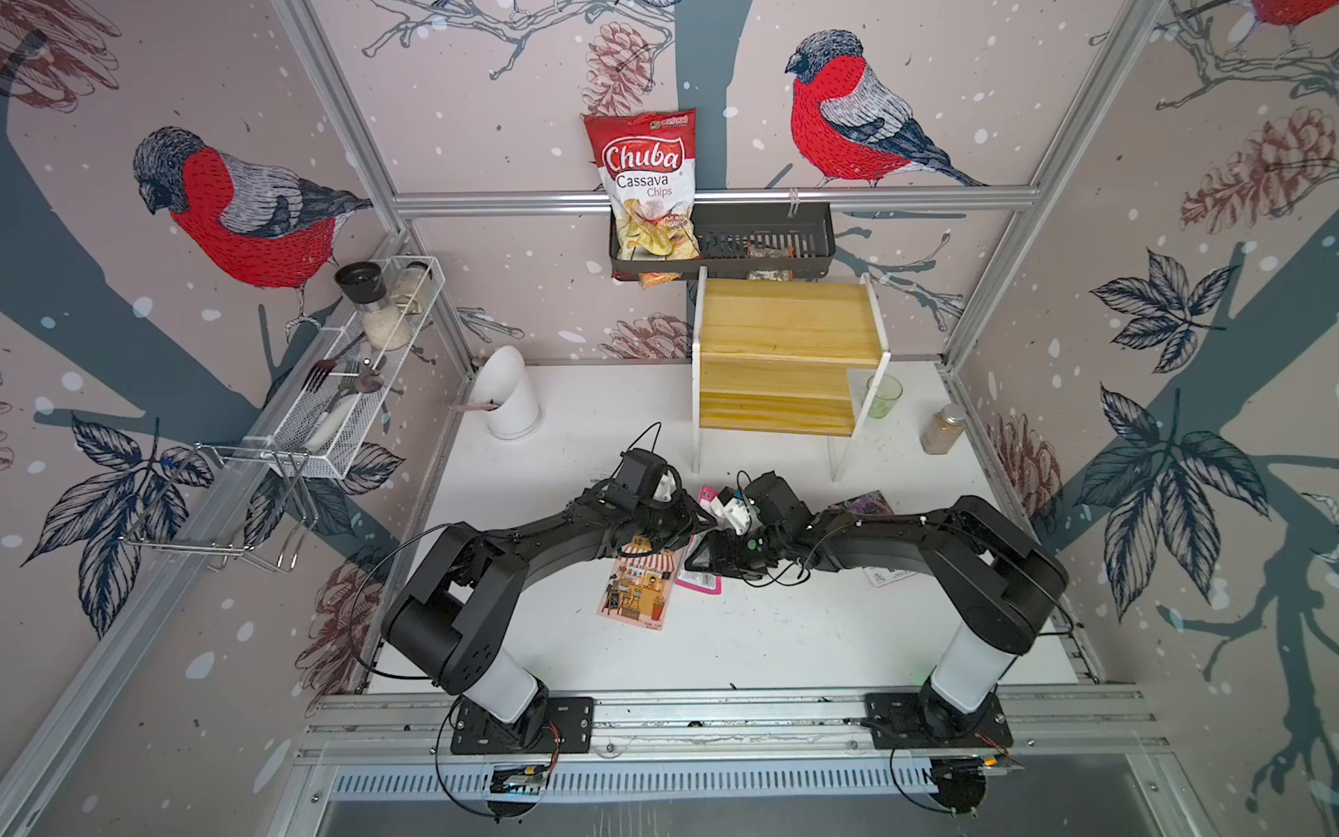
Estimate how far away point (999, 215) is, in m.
1.02
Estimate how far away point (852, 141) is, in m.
0.91
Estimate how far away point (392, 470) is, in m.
0.98
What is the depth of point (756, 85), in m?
0.84
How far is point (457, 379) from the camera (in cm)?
125.9
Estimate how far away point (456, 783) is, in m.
0.71
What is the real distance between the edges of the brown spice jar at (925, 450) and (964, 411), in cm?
11.8
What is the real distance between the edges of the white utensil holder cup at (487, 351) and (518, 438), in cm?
19.1
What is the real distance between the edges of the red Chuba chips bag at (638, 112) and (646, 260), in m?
0.24
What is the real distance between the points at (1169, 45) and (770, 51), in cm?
55.0
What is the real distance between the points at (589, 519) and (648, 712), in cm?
35.2
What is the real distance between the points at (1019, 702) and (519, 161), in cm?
121.5
